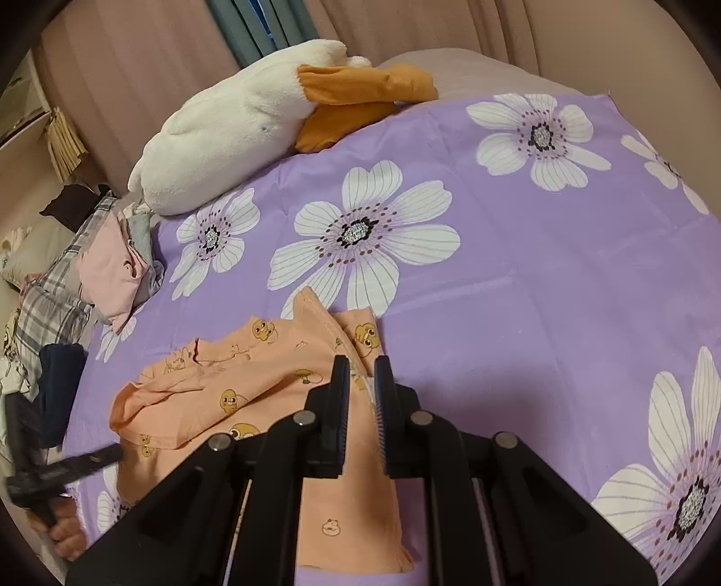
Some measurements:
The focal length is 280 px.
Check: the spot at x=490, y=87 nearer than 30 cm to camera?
no
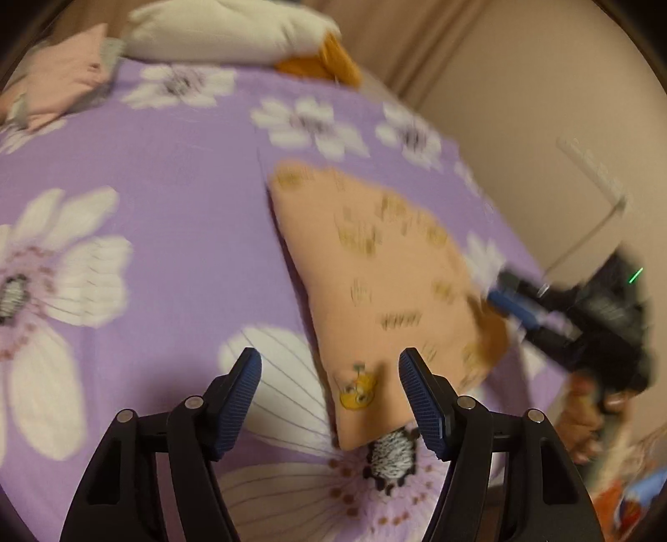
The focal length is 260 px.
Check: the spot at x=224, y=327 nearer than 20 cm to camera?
yes
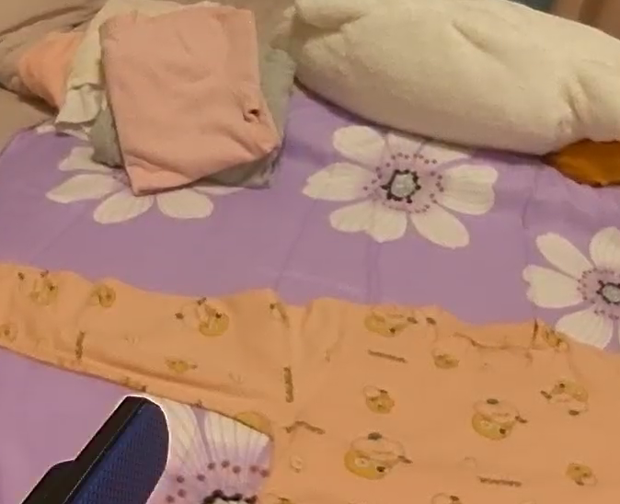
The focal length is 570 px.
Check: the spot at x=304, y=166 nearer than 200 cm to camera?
yes
